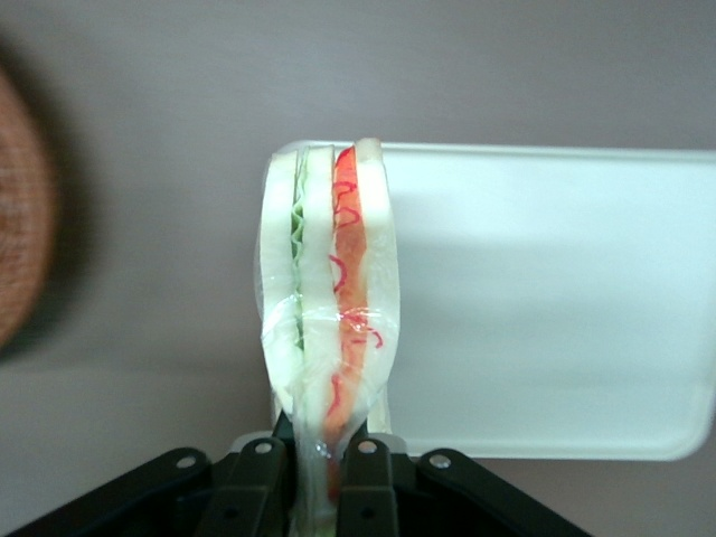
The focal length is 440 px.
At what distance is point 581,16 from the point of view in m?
0.301

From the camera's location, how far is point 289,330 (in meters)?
0.143

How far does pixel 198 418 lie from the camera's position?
15.08 inches

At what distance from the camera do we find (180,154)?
324 millimetres

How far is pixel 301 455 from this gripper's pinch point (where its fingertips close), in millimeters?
36

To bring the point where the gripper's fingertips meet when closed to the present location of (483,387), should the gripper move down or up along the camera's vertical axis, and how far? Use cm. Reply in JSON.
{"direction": "down", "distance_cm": 4.6}

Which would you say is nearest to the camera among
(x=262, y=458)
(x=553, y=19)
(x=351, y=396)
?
(x=262, y=458)

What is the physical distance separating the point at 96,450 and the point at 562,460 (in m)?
0.424

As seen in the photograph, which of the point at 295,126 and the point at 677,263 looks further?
the point at 677,263

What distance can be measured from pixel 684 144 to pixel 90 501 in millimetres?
407

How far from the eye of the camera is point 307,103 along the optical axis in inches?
12.42

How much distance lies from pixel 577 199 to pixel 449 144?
0.109 m

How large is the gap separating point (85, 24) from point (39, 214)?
13.8 centimetres

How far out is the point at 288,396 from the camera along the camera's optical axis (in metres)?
0.136

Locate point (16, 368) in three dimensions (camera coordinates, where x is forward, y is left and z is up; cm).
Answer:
(36.9, 29.4, -8.1)

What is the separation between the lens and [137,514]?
0.092 meters

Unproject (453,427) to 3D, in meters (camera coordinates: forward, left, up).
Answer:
(0.384, -0.082, -0.136)

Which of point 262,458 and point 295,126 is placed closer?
point 262,458

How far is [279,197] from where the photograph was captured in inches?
6.39

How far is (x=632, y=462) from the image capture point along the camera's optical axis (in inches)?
15.60

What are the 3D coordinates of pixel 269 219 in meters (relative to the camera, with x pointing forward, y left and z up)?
(0.158, 0.033, 0.020)

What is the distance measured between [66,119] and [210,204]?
11.8 centimetres

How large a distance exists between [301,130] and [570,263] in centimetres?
23.4

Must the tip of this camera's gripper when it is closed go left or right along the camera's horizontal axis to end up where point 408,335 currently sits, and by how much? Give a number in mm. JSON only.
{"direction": "right", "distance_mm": 52}

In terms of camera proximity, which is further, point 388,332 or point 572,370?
point 572,370

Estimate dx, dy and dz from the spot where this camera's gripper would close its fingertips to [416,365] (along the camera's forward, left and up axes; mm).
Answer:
(205, -59, -25)

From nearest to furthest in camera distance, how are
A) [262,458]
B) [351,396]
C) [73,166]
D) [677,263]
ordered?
[262,458]
[351,396]
[73,166]
[677,263]
